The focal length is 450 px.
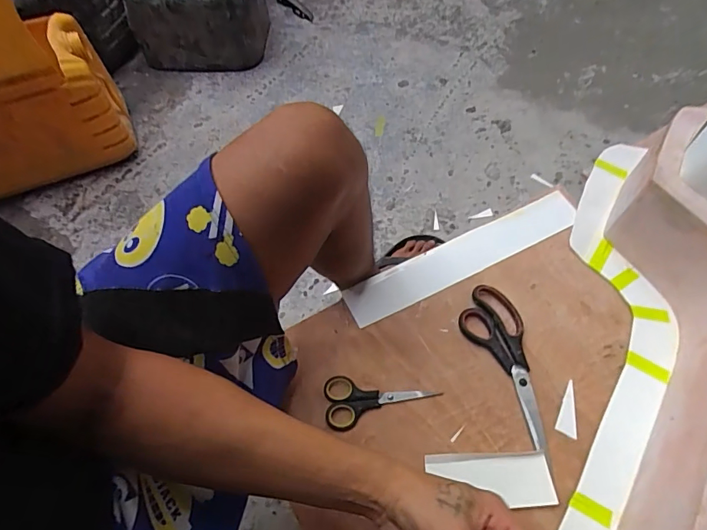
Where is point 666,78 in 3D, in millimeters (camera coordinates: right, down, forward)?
(783, -466, 1119)

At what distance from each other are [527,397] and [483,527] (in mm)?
213

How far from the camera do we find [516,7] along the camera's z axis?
4.282ft

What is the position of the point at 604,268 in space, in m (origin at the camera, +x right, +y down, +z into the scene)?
(0.340, 0.005, 0.608)

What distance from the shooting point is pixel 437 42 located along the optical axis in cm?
122.8

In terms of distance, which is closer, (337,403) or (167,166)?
(337,403)

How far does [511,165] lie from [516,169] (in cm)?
1.7

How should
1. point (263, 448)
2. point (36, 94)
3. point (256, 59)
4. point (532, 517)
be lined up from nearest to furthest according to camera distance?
point (263, 448) → point (532, 517) → point (36, 94) → point (256, 59)

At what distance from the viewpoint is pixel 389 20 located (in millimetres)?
1289

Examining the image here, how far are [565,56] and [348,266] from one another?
100.9 centimetres

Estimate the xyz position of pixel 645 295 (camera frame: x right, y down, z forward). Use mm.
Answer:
(382, 40, 586)

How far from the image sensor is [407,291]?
0.598m

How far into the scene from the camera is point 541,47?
3.919 ft

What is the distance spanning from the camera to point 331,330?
0.572 metres

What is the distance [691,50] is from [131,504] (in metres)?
1.500

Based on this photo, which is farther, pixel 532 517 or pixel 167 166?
pixel 167 166

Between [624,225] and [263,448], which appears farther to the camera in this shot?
[624,225]

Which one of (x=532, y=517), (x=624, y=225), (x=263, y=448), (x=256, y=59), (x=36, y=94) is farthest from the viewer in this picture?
(x=256, y=59)

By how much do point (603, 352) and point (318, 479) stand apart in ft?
1.306

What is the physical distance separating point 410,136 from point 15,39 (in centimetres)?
77.6

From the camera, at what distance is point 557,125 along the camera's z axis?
1.052 metres

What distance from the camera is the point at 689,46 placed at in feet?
3.776

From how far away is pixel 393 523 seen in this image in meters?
0.365
